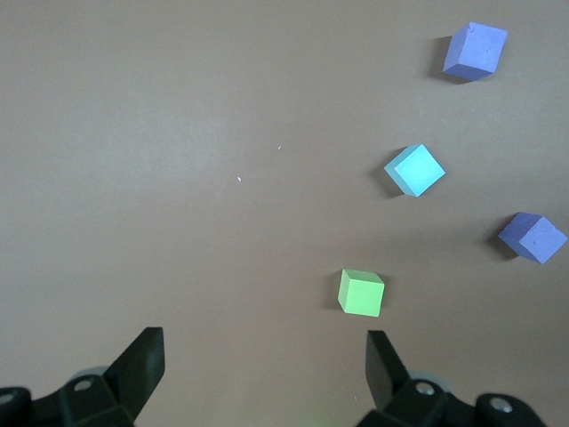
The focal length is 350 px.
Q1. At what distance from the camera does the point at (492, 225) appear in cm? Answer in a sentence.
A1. The point at (492, 225) lies at roughly 62.0 cm from the camera.

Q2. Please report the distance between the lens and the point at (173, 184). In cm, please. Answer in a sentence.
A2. The point at (173, 184) has a depth from the camera of 61.1 cm.

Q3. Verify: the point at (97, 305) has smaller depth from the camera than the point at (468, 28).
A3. no

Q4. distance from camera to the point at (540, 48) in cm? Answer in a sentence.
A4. Along the camera's viewing axis, the point at (540, 48) is 57.4 cm out.

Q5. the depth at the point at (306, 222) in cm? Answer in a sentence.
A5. Relative to the camera, the point at (306, 222) sits at a depth of 62.1 cm.

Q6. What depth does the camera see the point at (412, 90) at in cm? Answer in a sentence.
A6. The point at (412, 90) has a depth from the camera of 58.5 cm.

